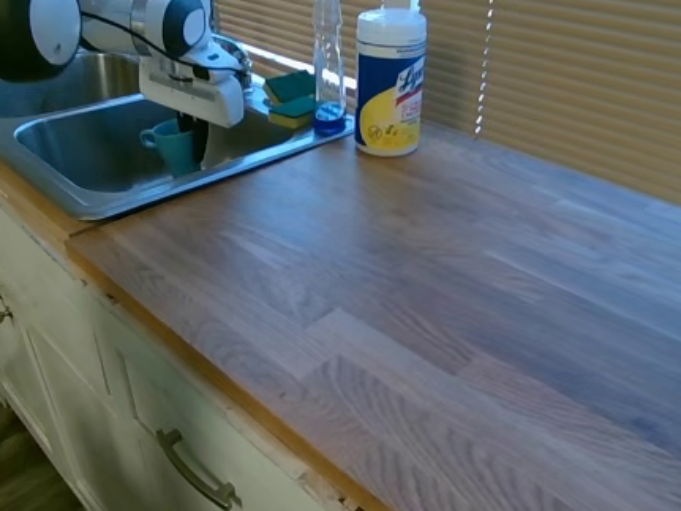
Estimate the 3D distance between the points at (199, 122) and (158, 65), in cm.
11.1
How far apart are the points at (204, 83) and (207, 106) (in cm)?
4.7
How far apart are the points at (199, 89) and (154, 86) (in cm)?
10.5
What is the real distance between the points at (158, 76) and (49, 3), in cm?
57.7
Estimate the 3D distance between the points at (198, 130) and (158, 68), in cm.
11.6
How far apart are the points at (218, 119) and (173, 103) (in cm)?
10.0
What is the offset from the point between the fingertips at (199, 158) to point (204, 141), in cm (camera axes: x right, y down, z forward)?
1.4, -2.7, -2.7
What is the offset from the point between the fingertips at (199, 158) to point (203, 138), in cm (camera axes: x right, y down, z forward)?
1.4, -3.1, -3.6
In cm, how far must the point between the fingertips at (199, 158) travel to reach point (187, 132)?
5.7
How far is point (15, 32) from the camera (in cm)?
45.9
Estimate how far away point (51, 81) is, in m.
0.51
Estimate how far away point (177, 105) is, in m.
1.04
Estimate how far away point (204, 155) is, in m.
1.11
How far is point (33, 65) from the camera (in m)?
0.48
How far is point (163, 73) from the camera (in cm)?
102.3
